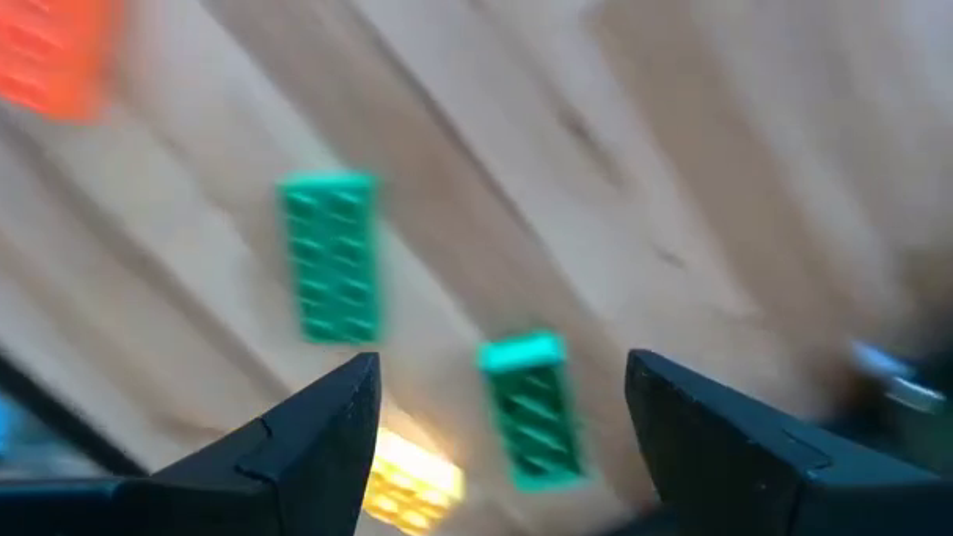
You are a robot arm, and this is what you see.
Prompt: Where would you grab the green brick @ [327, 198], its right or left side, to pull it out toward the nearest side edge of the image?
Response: left

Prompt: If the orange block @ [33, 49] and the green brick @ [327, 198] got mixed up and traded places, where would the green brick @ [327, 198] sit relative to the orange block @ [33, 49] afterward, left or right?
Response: left

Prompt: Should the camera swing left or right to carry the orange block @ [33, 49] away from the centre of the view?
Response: right

